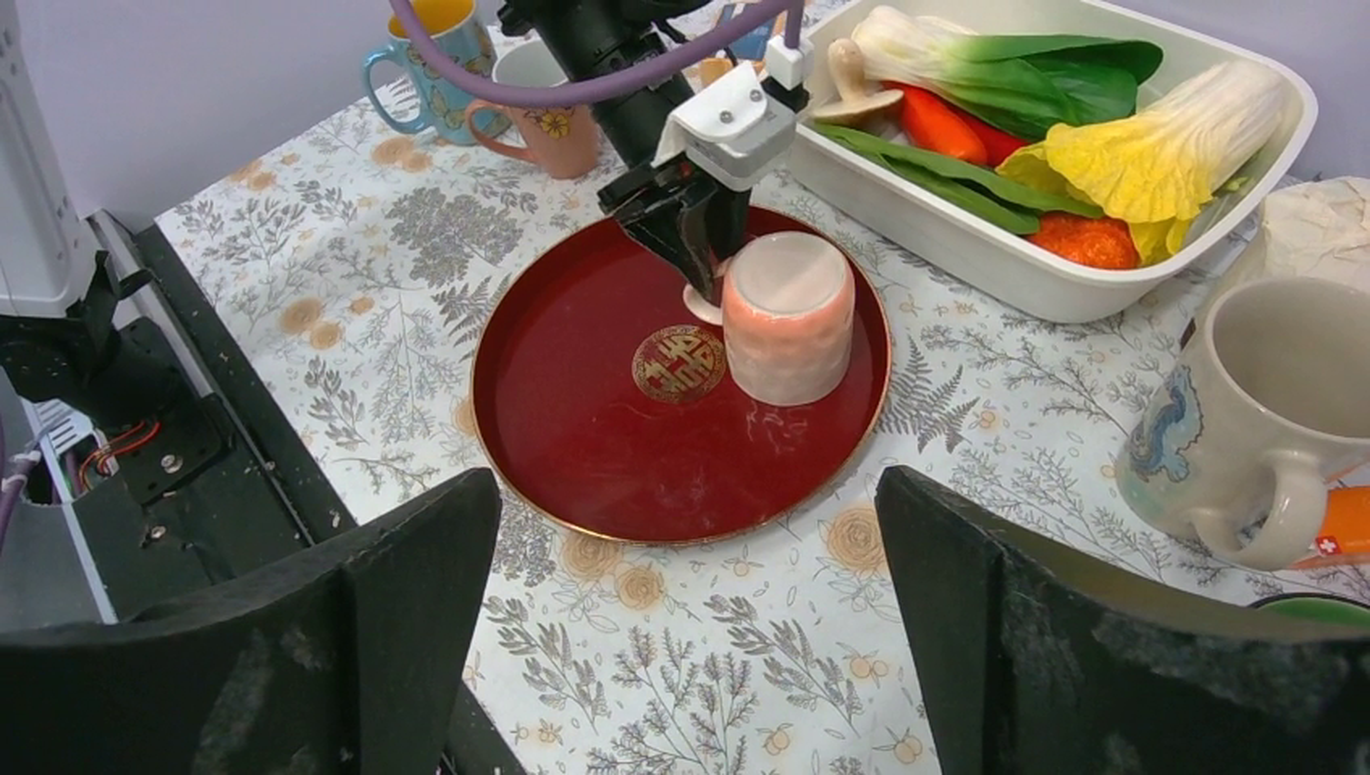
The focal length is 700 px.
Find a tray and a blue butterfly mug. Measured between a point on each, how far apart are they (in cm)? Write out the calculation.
Tray: pixel (630, 443), depth ~ 48.9 cm
Blue butterfly mug: pixel (445, 121), depth ~ 68.3 cm
Gap in the image plane ~ 36.3 cm
Depth gap = 68.3 - 48.9 = 19.4 cm
Distance = sqrt(gap in the image plane**2 + depth gap**2) = sqrt(36.3**2 + 19.4**2) = 41.2 cm
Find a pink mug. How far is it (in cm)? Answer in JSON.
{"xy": [558, 129], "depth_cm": 60.1}
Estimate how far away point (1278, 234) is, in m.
0.381
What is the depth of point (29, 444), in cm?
56.7
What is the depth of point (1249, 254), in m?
0.405
